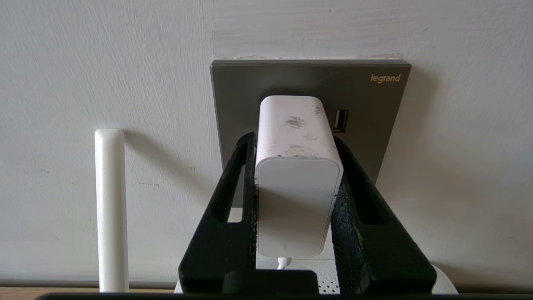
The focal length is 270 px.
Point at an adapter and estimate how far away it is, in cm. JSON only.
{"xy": [297, 183], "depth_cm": 9.8}
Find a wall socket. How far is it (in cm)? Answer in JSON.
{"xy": [308, 83], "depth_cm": 12.2}
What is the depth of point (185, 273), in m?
0.067
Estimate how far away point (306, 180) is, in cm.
9.7
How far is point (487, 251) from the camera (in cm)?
19.7
